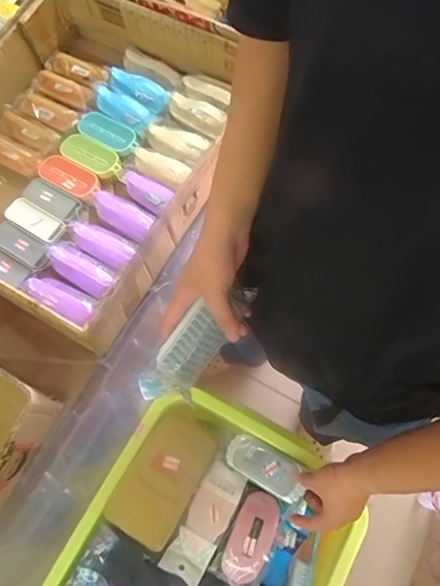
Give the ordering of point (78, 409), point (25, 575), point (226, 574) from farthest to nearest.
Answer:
1. point (25, 575)
2. point (78, 409)
3. point (226, 574)

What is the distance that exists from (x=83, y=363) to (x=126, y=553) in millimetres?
292

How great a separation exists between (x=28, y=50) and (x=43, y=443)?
0.746 m

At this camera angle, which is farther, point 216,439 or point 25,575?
point 25,575

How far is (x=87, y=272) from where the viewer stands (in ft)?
2.491

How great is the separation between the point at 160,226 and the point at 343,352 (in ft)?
1.253

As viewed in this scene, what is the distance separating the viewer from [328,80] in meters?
0.384

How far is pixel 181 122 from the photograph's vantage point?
2.882 feet

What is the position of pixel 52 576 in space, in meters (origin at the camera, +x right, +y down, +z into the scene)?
(-0.242, 0.410, 0.658)

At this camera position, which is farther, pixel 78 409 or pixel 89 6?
pixel 89 6

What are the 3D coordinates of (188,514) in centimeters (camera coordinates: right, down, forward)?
(-4.8, 33.7, 69.3)

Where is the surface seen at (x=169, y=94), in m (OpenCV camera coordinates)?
(-0.098, -0.384, 0.873)

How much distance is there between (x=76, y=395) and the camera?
740mm

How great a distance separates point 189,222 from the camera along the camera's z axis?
2.667ft

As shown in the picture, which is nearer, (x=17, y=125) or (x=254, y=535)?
(x=254, y=535)

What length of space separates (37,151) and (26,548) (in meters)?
0.719

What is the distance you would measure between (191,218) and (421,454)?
1.731ft

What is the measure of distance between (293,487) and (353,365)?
0.311m

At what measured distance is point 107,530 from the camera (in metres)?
0.676

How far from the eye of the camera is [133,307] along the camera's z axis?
2.532 feet

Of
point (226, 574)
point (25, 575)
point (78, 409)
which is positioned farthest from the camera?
point (25, 575)

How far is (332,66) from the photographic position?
0.380 metres

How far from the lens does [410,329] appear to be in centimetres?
36.6
